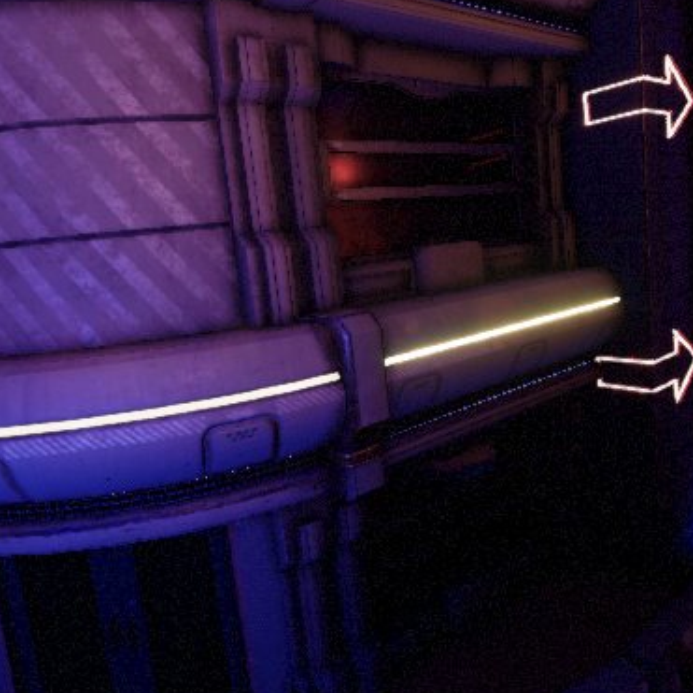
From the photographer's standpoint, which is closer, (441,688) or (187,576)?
(187,576)

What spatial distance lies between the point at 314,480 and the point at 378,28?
487 centimetres

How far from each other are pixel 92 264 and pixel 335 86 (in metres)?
3.30

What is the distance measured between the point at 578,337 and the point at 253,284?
4.51 m

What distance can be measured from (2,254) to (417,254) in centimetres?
436

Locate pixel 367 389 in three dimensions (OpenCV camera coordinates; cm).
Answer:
(20, 39, 552)

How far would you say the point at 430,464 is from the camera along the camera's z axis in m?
8.06

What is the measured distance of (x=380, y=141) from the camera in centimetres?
705

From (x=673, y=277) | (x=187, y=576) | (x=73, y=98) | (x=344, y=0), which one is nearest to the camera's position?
(x=73, y=98)

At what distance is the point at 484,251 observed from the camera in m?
8.06

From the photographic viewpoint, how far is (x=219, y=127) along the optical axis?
5608 millimetres

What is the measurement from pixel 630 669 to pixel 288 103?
21.7ft

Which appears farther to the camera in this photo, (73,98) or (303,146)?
(303,146)

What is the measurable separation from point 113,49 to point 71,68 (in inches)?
15.3

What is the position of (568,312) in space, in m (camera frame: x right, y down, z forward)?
(2.93, -0.45, 7.70)

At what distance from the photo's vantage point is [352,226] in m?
6.98

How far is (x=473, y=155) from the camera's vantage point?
26.7 ft

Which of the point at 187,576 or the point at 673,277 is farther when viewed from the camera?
the point at 673,277

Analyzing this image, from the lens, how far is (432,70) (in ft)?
24.2

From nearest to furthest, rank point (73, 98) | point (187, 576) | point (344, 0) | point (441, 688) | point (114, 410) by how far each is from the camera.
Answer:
point (114, 410)
point (73, 98)
point (344, 0)
point (187, 576)
point (441, 688)

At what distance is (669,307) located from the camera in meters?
8.90

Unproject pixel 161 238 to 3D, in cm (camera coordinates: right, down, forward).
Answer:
(-171, -102, 562)

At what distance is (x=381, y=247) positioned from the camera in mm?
7272
